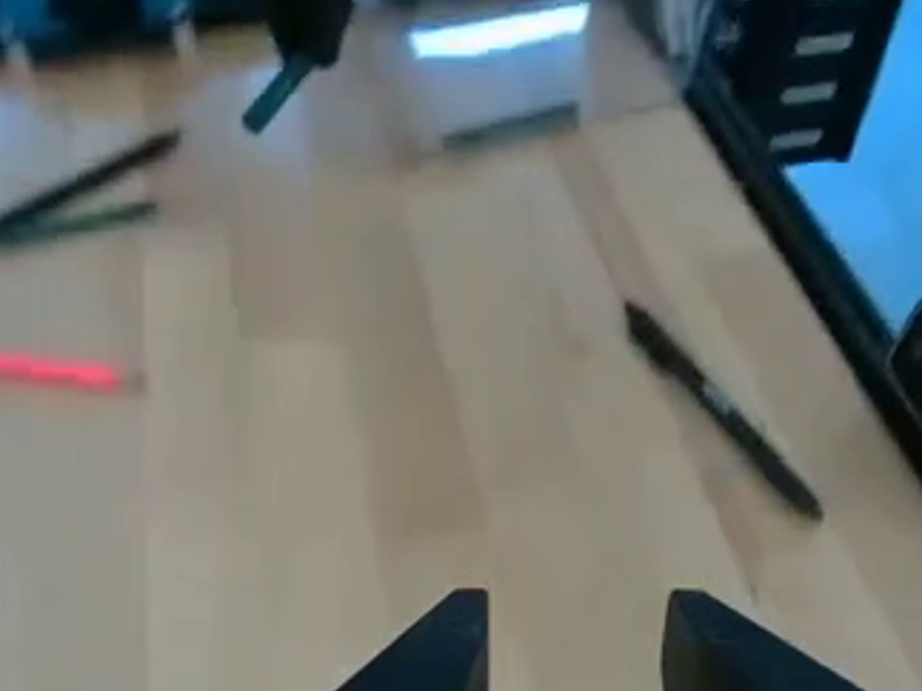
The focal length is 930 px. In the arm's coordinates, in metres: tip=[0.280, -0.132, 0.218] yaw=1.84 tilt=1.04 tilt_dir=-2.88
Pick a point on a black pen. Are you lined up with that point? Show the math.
Black pen: at (649, 338)
Where the gripper would land if lowered straight down: below the picture
Error right in the picture ≈ 0.066 m
Error up in the picture ≈ 0.285 m
Picture right, in the arm's axes = (cos(yaw), sin(yaw)) = (cos(1.84), sin(1.84)) = (-0.266, 0.964)
Picture up, in the arm's axes = (-sin(yaw), cos(yaw)) = (-0.964, -0.266)
Move = error right × picture right + error up × picture up = 0.066 × (-0.266, 0.964) + 0.285 × (-0.964, -0.266) = (-0.292, -0.012) m
Target = tip + move = (0.280, -0.132) + (-0.292, -0.012) = (-0.012, -0.144) m
Length of the move = √((-0.292)² + (-0.012)²) = 0.292 m
Lined up (within 0.02 m)? 0.292 ≥ 0.02, so no
